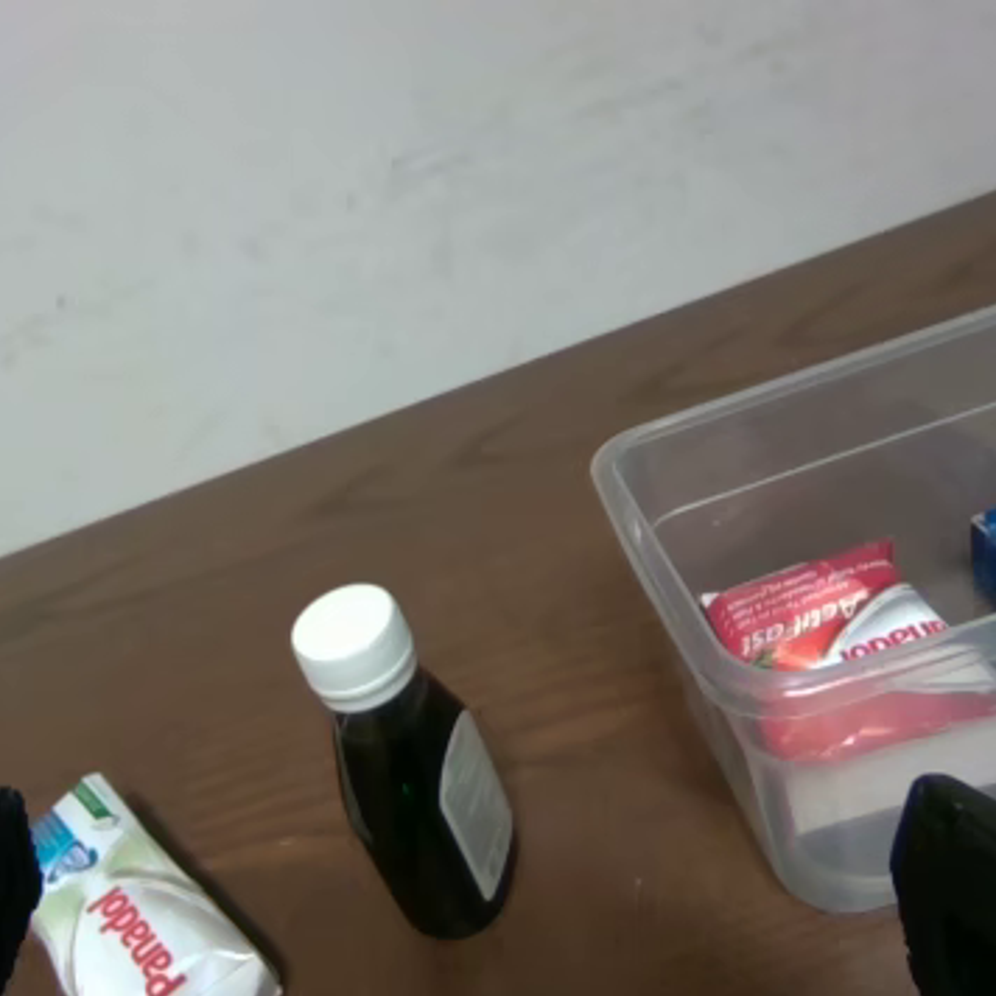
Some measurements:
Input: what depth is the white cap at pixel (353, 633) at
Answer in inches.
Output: That's 9.3 in.
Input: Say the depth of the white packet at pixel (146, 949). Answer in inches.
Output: It's roughly 10.7 in from the lens.
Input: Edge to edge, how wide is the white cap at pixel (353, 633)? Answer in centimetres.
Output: 2.9 cm
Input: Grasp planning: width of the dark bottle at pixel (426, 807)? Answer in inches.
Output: Probably around 1.7 in.
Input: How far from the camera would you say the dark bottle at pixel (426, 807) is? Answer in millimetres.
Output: Somewhere near 253 mm.
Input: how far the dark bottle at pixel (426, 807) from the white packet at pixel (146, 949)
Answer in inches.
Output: Around 4.0 in.
